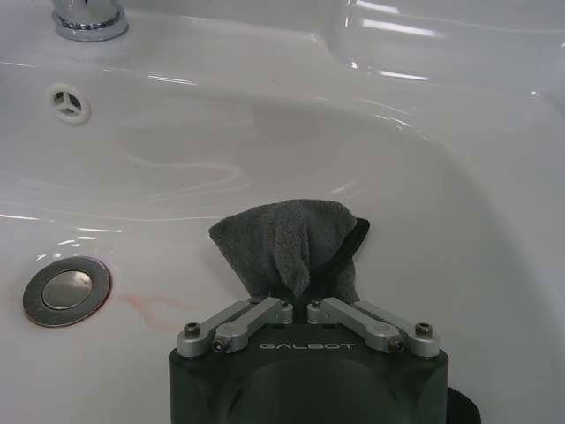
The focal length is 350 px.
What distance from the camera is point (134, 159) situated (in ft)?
0.839

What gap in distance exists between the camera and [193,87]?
22.3cm

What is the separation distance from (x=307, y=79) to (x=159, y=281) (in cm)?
18.8

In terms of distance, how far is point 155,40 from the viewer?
9.51 inches

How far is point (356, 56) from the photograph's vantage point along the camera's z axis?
247 millimetres

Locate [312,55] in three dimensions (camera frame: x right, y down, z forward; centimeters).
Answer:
(2.6, -11.8, 25.5)

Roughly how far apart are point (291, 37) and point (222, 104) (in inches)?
3.41

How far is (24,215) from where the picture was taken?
0.906 ft

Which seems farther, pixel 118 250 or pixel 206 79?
pixel 118 250

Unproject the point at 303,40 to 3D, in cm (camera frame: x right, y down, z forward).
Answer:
(1.9, -13.4, 26.4)

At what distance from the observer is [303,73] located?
24.1cm

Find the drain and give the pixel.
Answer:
(66, 291)

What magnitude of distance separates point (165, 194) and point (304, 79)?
0.455ft

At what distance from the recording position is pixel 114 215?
0.282m

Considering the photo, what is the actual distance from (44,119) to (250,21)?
16.6cm

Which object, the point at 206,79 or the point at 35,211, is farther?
the point at 35,211

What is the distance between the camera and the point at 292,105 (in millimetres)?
225
